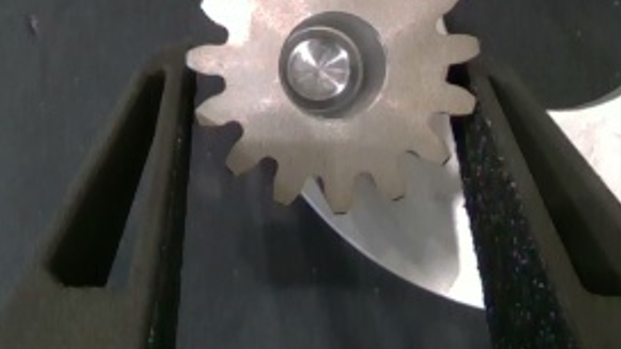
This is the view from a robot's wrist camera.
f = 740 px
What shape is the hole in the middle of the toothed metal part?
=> The hole is round.
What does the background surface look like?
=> It is a plain, dark grey surface.
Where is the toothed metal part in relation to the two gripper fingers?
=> It is between the two gripper fingers.
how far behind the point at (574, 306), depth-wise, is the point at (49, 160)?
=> Around 82 mm deeper.
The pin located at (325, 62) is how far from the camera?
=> I'd estimate 110 mm.
